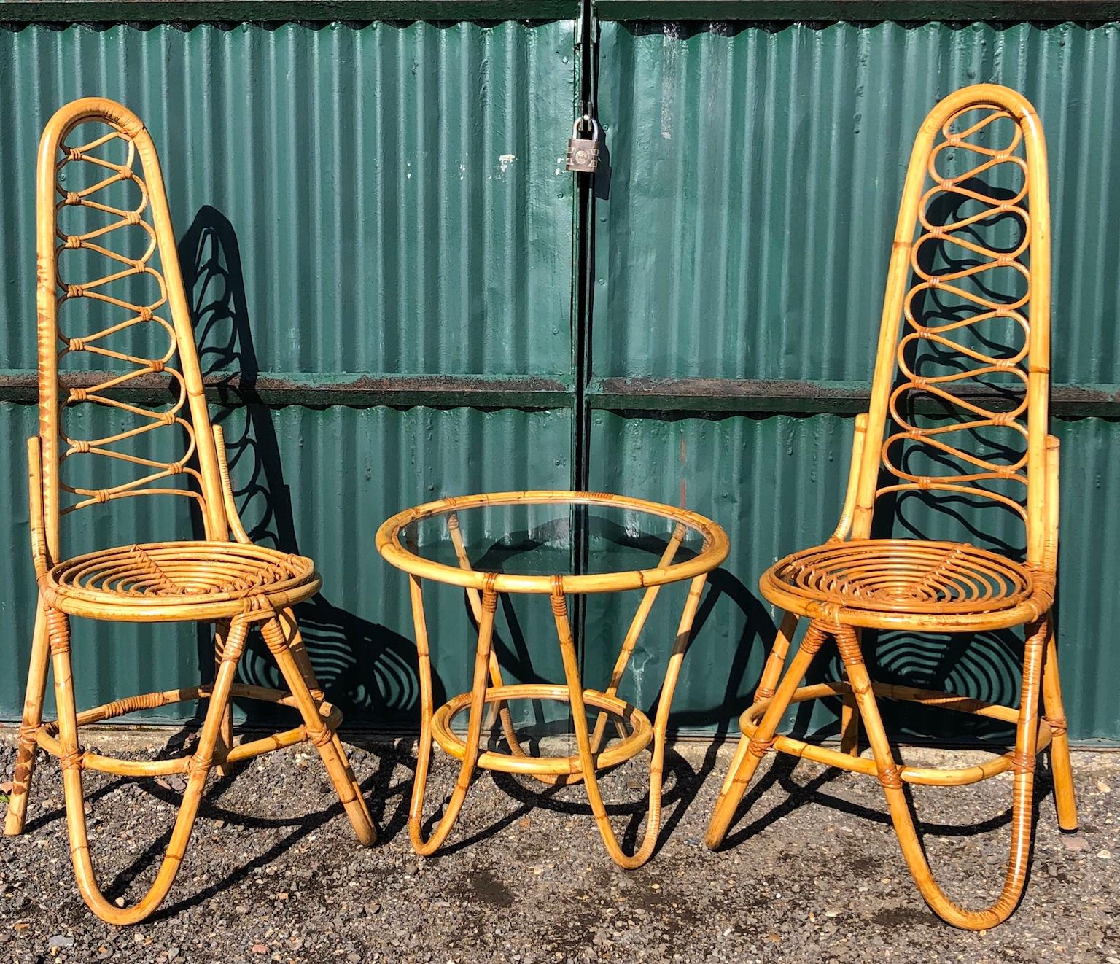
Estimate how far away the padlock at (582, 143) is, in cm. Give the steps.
Endpoints: (585, 114), (581, 172)
Physical size ≈ 14.8 cm
Apparent size = √((585 − 581)² + (172 − 114)²) = 58 px
Focal length ≈ 1210 px
Depth = focal length × physical size ÷ apparent size = 1210 × 14.8 ÷ 58 = 308.8 cm
